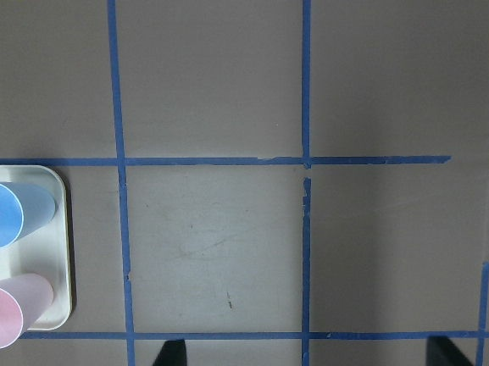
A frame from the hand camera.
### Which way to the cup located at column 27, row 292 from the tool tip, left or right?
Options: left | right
left

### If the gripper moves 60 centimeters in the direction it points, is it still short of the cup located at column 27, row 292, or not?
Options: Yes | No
No

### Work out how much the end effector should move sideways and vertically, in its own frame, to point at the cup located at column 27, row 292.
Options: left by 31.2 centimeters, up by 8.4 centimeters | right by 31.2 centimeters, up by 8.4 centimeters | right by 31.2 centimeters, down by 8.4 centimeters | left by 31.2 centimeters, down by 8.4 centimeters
left by 31.2 centimeters, down by 8.4 centimeters

